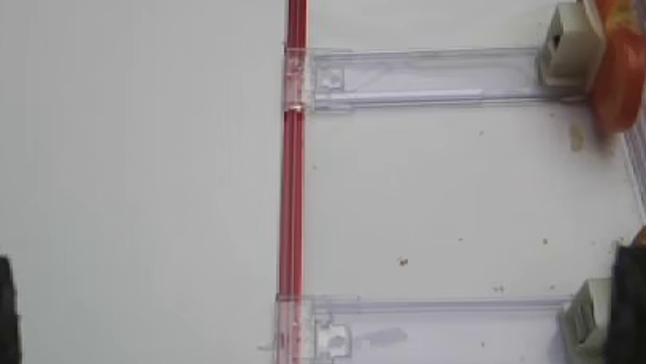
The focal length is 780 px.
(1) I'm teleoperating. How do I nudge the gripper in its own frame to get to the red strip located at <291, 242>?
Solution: left: 0.7 cm, down: 11.2 cm, forward: 21.3 cm
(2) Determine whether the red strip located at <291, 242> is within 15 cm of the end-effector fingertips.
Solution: no
